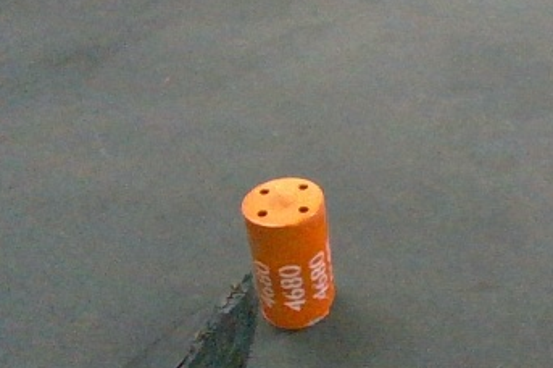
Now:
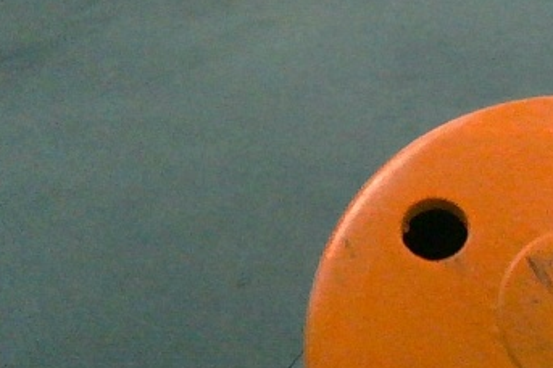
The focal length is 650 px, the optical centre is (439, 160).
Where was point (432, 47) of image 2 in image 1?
[487, 55]
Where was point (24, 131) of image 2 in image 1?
[84, 135]
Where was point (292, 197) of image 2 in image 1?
[350, 210]
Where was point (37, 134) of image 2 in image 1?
[97, 138]
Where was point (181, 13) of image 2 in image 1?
[235, 17]
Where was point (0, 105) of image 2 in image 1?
[61, 108]
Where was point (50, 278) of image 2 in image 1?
[110, 287]
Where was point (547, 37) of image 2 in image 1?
out of view
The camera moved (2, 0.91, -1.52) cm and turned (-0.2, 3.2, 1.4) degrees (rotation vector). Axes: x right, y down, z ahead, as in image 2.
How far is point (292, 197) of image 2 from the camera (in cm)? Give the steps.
Match in image 1: (350, 210)
Lens distortion: small
With the camera's turn undone = (350, 210) rotated by (0.2, -3.2, -1.4) degrees = (314, 211)
Parallax in x = 314 − 292 = 22 px
Pixels from centre = 314 − 439 = -125 px
Depth = (focal length × move right − pixels from centre × move ahead) ÷ parallax = (650 × 2 − (-125) × (-1.52)) ÷ 22 = (1300 − 190) ÷ 22 = 1110 ÷ 22 = 50.5 cm
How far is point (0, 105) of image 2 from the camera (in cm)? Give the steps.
Match in image 1: (61, 108)
Lens distortion: small
With the camera's turn undone = (61, 108) rotated by (0.2, -3.2, -1.4) degrees = (9, 114)
Parallax in x = 9 − 0 = 9 px, too small to triangulate
Depth by eye ≈ 62.6 cm
